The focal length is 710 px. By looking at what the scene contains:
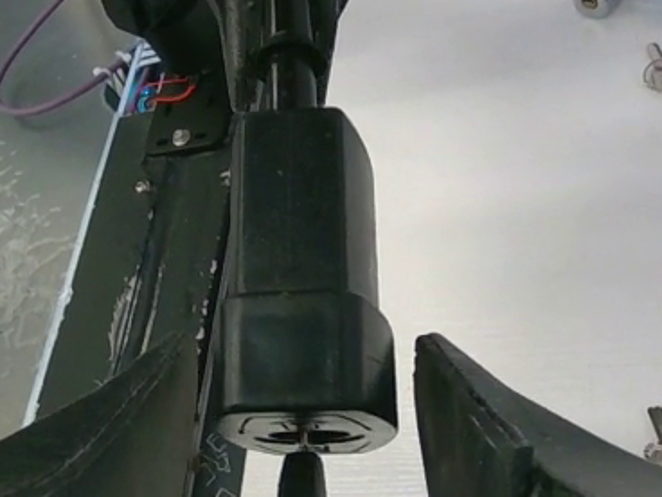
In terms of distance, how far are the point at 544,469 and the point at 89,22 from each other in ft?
2.339

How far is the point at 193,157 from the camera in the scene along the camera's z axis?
54.4cm

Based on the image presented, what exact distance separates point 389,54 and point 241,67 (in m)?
0.415

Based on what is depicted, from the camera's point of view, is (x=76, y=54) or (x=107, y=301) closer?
(x=107, y=301)

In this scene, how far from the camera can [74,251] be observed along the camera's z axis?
1.762 feet

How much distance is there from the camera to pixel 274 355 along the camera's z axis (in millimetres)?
99

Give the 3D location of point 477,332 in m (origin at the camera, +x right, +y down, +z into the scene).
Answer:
(0.082, 0.047, 0.399)

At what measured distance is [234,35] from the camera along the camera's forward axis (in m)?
0.138

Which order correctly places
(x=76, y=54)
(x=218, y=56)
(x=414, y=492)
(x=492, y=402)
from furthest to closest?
(x=76, y=54)
(x=218, y=56)
(x=414, y=492)
(x=492, y=402)

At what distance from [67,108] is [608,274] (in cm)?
48.2

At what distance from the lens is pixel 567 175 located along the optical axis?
0.431 meters

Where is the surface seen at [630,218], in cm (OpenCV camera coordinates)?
(16.9, -1.7, 40.3)

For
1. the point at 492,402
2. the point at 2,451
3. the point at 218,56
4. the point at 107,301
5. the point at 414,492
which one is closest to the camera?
the point at 2,451

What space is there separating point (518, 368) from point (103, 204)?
0.342 meters

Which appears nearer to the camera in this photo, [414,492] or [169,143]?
[414,492]

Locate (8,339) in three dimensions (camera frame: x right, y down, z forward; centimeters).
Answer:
(-24.1, 6.8, 51.4)

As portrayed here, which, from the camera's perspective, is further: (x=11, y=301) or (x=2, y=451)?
(x=11, y=301)

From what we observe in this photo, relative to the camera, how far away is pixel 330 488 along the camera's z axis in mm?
382

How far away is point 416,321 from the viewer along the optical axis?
0.415m

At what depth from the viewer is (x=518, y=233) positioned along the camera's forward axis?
16.60 inches

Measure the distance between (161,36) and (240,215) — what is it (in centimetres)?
48.0

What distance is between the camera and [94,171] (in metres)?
0.576

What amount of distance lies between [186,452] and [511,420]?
0.066 m
